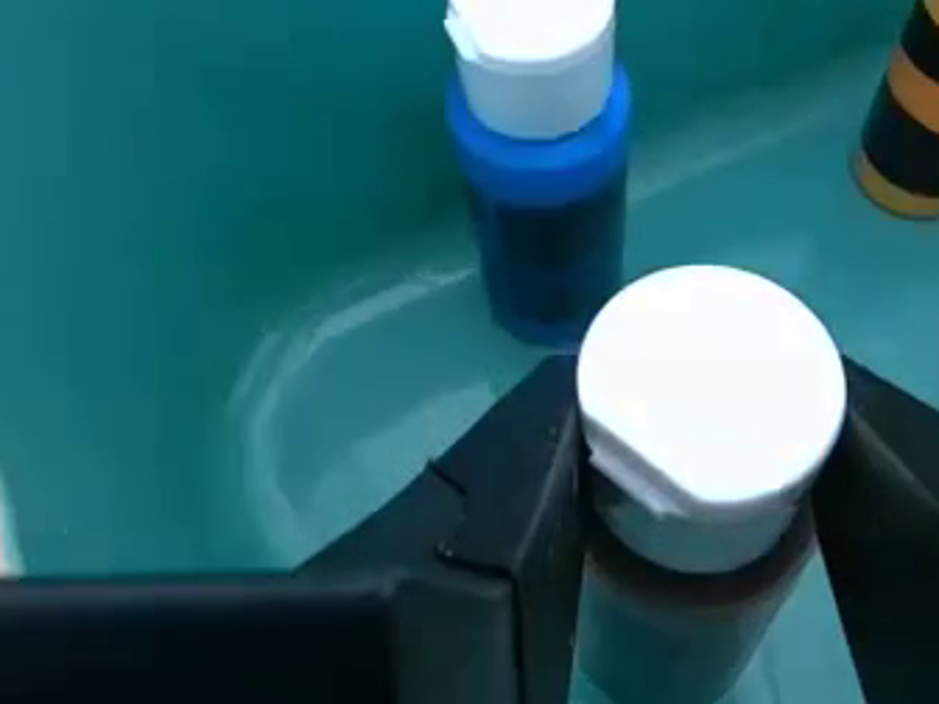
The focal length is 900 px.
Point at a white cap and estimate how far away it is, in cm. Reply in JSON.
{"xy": [708, 361], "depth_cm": 8.9}
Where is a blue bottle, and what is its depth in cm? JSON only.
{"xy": [540, 90], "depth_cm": 14.3}
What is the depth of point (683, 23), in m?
0.211
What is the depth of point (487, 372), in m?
0.211
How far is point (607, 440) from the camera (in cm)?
8.6
